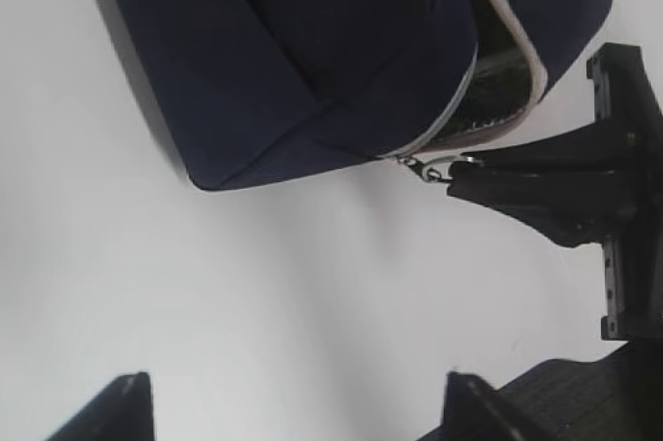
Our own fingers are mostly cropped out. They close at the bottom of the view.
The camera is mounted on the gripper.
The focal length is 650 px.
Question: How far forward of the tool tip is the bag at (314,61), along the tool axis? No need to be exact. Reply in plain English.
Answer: Projected onto the approach axis, the distance from the fingertips to the bag at (314,61) comes to 196 mm.

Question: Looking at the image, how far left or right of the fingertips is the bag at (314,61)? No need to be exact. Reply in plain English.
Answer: Laterally, the bag at (314,61) lies away from the gripper tips by 13 mm to the right.

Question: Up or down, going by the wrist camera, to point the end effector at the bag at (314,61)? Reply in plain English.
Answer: Judging by the wrist camera, the tool tip reaches alignment with the bag at (314,61) by moving up.

